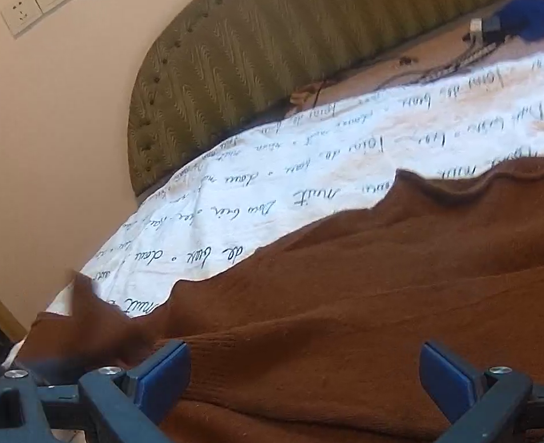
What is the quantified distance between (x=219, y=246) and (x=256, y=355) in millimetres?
168

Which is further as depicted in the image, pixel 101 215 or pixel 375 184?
pixel 101 215

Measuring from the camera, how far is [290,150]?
0.515 m

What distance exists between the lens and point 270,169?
49.8 cm

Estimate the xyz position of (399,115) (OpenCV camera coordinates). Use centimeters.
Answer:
(13.6, -11.6, 43.7)

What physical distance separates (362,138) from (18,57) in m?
0.829

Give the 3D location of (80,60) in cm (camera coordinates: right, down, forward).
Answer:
(-44.0, -36.8, 85.6)

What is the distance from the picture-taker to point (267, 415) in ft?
0.717

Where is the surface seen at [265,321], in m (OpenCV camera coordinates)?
(-0.005, 0.065, 0.273)

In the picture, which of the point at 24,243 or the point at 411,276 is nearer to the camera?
the point at 411,276

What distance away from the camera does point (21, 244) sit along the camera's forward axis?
0.904m

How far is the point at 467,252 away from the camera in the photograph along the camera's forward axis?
249 mm

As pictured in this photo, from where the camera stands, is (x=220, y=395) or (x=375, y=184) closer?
(x=220, y=395)

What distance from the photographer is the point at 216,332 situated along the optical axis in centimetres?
28.0

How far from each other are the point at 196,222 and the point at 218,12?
645mm

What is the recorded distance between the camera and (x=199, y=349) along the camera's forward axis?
271 millimetres

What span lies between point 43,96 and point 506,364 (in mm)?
995

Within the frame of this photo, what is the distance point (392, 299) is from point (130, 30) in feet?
2.906

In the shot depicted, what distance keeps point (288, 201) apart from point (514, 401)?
35.4 cm

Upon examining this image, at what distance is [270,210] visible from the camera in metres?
0.419

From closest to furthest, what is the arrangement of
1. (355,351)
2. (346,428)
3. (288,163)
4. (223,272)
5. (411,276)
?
(346,428), (355,351), (411,276), (223,272), (288,163)

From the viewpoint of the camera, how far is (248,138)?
61.1 centimetres

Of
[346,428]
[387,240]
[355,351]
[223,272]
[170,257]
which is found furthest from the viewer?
[170,257]
